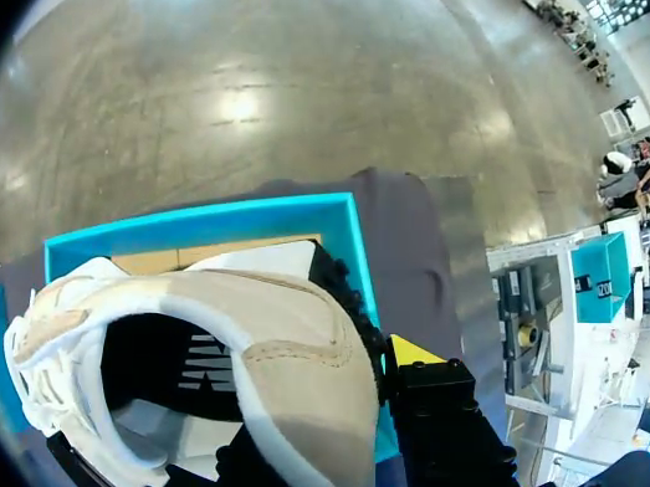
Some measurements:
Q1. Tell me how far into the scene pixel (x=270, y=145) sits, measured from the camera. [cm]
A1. It's 124.2cm away.

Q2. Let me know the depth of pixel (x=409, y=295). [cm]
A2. Around 40.0cm.

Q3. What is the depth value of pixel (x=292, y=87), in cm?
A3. 131.7cm.

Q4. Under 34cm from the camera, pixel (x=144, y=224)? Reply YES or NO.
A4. YES

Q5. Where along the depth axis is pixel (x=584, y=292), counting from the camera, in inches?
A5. 21.8in.

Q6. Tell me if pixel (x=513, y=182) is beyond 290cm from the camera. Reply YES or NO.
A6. NO

